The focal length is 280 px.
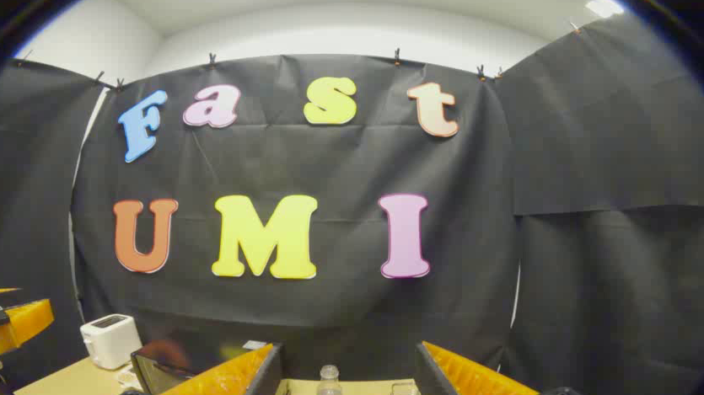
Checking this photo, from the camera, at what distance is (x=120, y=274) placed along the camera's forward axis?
0.702 metres

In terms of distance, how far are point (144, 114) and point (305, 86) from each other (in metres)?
0.717

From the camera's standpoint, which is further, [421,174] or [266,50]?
[266,50]

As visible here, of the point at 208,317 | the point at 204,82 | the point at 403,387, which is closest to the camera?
the point at 403,387

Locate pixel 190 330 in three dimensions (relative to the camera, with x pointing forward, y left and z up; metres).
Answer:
(0.628, 0.502, -0.441)

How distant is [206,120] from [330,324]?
945 mm

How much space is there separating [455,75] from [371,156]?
0.665m

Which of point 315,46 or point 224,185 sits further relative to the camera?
point 315,46

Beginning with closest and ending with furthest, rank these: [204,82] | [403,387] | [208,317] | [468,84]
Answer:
[403,387] → [208,317] → [204,82] → [468,84]

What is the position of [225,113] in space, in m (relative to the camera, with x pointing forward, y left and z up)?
(0.917, 0.471, 0.389)

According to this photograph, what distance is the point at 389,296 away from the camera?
31.47 inches

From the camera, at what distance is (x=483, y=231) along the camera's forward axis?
86.4 centimetres

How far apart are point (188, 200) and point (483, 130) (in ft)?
3.753

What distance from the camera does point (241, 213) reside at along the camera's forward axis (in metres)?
0.840

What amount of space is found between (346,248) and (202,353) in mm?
550

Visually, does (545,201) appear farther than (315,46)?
No

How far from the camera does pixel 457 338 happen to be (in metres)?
0.760

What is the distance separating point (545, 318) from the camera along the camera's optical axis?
0.613 metres

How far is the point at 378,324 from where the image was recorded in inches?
30.39

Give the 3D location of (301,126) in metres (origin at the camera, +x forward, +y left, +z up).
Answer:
(0.956, 0.180, 0.300)

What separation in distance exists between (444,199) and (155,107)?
4.042ft

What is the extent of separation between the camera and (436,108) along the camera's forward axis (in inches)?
39.80

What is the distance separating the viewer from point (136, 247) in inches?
28.94
